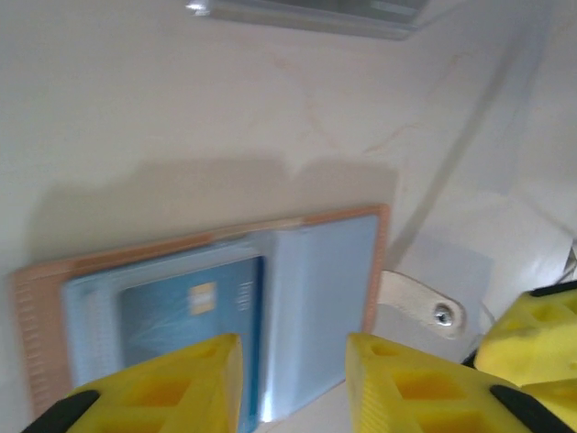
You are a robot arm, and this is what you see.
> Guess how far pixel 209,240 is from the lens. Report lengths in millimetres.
128 mm
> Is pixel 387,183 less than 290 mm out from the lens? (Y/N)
Y
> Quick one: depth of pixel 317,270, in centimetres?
16.1 cm
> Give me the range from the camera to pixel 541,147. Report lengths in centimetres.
32.1 cm
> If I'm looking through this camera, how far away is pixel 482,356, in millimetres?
132 mm
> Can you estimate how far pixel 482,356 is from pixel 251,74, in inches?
5.2 in
